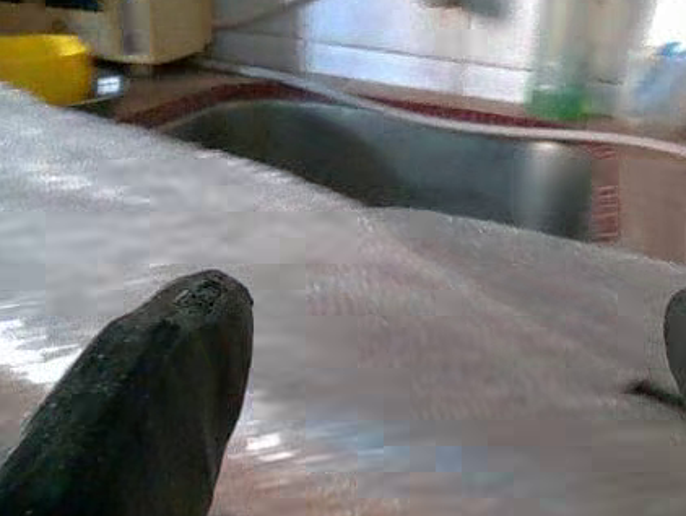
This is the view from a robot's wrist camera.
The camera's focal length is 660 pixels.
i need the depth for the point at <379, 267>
Approx. 297 mm

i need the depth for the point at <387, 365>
Approx. 253 mm

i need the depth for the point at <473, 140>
Approx. 657 mm

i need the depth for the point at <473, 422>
Approx. 229 mm

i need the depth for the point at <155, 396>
Approx. 70 mm

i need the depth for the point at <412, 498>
Approx. 222 mm

